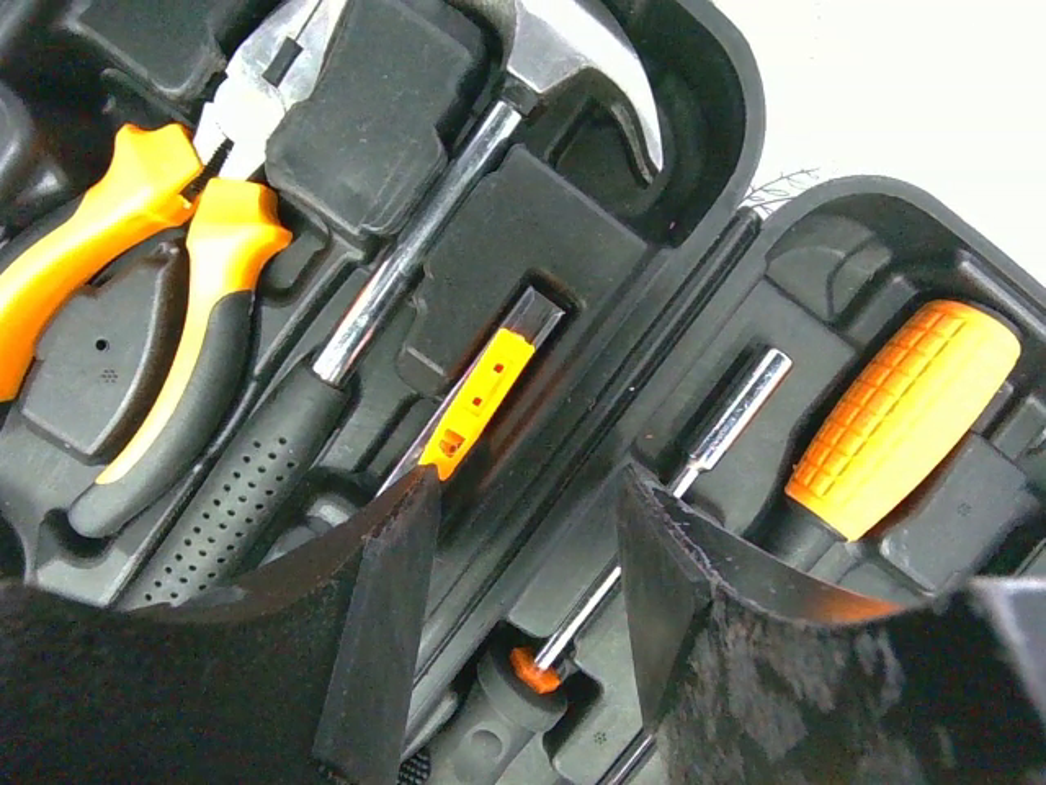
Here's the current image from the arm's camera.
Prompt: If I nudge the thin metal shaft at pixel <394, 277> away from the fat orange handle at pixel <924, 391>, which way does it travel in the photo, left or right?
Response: Left

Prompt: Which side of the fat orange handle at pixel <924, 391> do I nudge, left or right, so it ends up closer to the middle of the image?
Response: Right

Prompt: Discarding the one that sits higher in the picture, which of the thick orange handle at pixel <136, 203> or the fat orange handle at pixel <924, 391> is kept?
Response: The fat orange handle

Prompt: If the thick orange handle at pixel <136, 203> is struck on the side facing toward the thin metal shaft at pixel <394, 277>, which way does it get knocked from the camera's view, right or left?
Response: Left

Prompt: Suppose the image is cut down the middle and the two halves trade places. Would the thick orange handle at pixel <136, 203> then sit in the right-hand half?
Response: Yes

